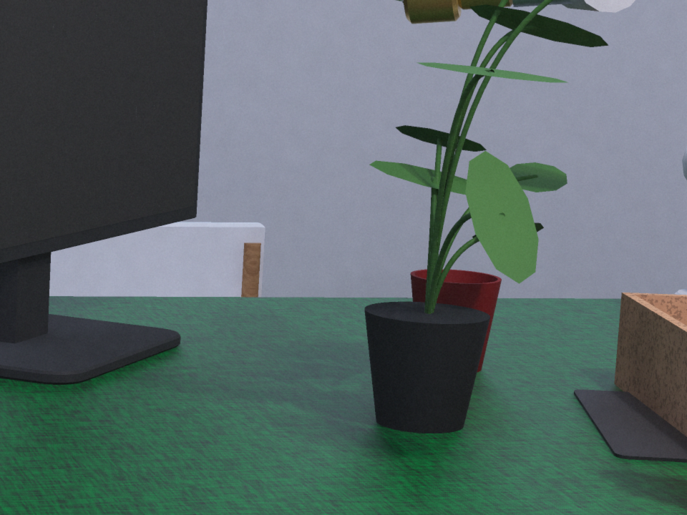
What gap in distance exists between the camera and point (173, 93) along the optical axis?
185.6 cm

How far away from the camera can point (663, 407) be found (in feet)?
5.081

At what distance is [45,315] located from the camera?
168.8cm

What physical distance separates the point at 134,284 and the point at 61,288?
117 millimetres

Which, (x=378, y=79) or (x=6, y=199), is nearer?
(x=6, y=199)

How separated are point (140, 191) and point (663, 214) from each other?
310.7cm

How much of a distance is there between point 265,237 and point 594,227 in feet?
2.604

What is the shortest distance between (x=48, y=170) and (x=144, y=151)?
0.179 meters

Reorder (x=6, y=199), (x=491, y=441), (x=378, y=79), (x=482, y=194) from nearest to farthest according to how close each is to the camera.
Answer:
(x=482, y=194) → (x=491, y=441) → (x=6, y=199) → (x=378, y=79)

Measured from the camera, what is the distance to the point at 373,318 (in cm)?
146.0

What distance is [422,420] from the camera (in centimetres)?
145.9

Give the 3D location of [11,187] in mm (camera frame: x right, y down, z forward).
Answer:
(-253, -53, 1590)

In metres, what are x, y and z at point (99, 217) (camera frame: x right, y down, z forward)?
(-0.203, -0.034, 1.741)

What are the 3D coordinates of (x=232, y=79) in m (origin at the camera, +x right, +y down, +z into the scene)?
(-0.231, -0.369, 4.326)

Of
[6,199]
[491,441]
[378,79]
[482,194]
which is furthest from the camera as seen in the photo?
[378,79]

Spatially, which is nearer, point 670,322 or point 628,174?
point 670,322

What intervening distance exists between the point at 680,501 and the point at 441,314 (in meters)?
0.245

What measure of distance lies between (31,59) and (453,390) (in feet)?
1.389

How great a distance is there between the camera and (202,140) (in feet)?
14.177

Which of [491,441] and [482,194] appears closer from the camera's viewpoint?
[482,194]

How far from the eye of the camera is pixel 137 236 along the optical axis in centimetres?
320.7

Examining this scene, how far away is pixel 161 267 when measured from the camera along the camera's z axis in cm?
322.9

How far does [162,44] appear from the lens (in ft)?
5.978
